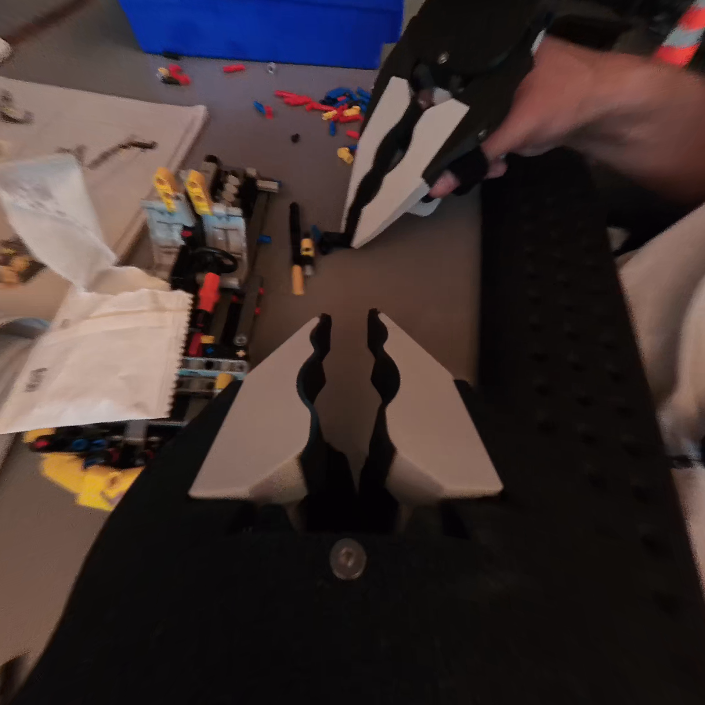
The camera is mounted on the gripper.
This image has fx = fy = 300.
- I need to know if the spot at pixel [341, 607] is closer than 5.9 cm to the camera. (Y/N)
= Y
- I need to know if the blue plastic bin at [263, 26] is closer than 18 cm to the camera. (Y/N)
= N
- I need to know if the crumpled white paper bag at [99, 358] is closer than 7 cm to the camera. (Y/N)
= N
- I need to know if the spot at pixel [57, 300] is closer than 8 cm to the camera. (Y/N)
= N
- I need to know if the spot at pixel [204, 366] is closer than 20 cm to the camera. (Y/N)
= Y
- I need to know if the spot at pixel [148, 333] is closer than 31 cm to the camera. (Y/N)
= Y
